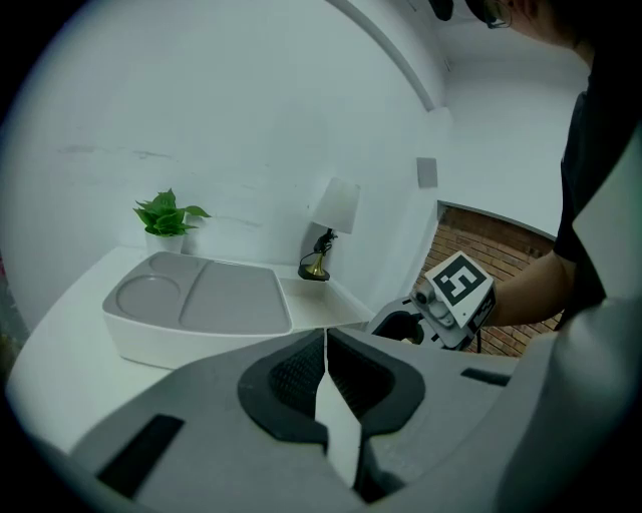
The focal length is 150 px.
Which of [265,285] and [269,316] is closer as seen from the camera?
[269,316]

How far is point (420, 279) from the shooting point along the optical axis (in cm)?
113.8

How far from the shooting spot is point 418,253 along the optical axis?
1.03 m

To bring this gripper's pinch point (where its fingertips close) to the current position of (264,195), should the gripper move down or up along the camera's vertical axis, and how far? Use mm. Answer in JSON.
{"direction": "up", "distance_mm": 259}

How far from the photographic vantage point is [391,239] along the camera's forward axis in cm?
102.6

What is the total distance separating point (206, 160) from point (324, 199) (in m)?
0.40

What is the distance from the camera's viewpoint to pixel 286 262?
62.9cm

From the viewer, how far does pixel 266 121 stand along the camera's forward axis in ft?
1.26

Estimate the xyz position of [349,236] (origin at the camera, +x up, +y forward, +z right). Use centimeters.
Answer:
(9.6, 78.0, 14.4)

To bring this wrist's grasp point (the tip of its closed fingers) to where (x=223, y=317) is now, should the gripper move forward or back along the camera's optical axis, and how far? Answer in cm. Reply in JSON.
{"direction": "forward", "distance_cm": 5.3}

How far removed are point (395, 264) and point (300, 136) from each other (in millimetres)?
1038

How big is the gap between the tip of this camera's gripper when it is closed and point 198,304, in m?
0.18

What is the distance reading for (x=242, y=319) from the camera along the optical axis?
0.17 meters

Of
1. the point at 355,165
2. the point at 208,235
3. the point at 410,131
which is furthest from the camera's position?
the point at 410,131

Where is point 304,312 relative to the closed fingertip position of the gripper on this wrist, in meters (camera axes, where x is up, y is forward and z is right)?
(-0.083, 0.239, -0.050)

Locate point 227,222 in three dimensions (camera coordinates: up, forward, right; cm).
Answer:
(10.8, 45.0, -31.4)

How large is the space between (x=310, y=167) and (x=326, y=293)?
46.1 centimetres

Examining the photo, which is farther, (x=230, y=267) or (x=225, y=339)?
(x=230, y=267)

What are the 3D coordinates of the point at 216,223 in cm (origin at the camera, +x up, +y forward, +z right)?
(10.3, 43.1, -34.4)

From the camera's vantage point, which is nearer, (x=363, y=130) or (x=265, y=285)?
(x=265, y=285)

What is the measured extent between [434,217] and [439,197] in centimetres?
16.2

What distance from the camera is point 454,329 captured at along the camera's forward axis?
142 mm

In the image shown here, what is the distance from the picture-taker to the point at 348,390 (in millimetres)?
76

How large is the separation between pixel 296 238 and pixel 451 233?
1177mm

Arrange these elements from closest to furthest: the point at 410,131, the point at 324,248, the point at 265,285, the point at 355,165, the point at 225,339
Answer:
the point at 225,339 → the point at 265,285 → the point at 324,248 → the point at 355,165 → the point at 410,131

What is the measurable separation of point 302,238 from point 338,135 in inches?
18.42

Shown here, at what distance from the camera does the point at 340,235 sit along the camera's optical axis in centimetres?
74.5
